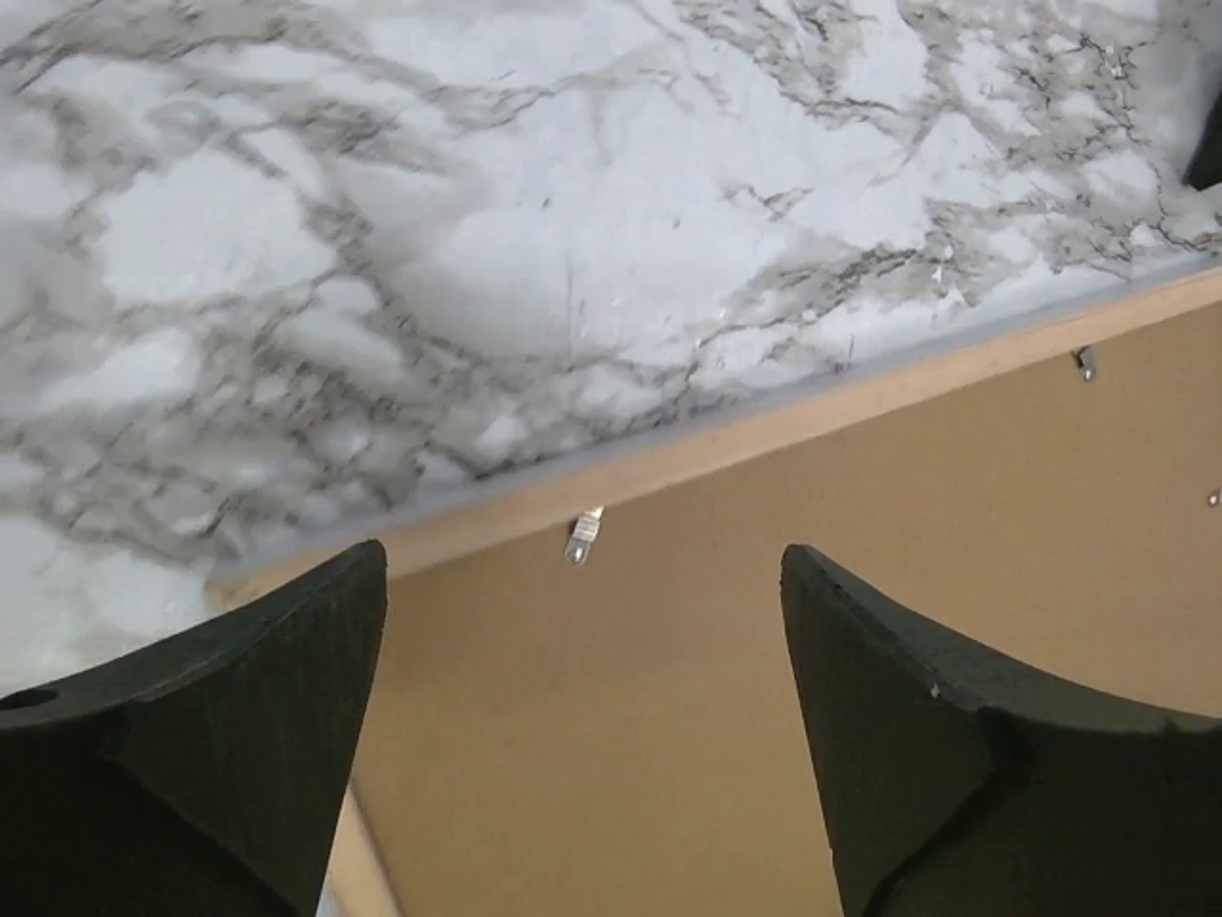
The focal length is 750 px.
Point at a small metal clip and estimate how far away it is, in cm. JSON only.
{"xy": [587, 524], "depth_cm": 25.4}
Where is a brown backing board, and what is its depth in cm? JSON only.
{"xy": [583, 746], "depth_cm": 26.8}
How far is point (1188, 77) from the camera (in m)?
0.32
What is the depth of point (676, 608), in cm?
27.1
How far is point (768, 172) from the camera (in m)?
0.26
